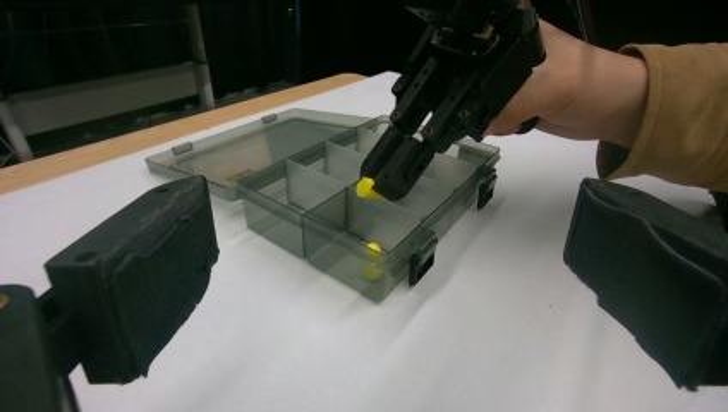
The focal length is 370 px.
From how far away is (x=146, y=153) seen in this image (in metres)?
0.384

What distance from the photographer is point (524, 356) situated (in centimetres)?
20.7

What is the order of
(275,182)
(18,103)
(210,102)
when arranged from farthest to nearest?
(210,102) > (18,103) > (275,182)

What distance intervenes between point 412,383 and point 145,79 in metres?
1.876

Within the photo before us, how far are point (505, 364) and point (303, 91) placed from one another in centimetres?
55.6

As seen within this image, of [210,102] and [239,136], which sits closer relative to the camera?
[239,136]

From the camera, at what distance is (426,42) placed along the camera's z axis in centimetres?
24.1

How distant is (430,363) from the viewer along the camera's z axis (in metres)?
0.201

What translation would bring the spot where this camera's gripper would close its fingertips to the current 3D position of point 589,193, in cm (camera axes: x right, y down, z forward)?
(4.0, -0.5, -3.0)

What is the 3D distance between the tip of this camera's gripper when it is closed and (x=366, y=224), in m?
0.164

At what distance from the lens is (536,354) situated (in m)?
0.208

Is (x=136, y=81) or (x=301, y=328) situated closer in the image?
(x=301, y=328)

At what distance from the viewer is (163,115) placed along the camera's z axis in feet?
6.406

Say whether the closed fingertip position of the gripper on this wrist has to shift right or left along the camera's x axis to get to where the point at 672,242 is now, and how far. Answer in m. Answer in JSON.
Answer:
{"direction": "right", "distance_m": 0.044}

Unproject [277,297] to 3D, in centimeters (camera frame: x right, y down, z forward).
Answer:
(-5.5, 5.7, 23.4)

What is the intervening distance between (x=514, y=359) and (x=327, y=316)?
10.8 centimetres

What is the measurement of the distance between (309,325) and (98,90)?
176.7cm

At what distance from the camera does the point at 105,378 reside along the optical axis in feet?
0.212

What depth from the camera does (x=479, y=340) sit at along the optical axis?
214 millimetres

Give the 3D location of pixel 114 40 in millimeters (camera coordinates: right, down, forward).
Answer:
(-1078, -716, 1593)

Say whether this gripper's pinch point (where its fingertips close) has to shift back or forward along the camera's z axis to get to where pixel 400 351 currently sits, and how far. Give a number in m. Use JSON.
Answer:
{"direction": "forward", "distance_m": 0.094}

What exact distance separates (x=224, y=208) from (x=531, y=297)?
0.801 ft

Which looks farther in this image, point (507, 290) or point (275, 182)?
point (275, 182)

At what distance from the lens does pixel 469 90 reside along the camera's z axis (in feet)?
0.695

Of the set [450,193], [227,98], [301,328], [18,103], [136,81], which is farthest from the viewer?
[227,98]

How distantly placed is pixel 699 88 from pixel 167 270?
0.309m

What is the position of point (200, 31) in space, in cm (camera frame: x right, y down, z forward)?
(-75.6, -80.4, 170.4)
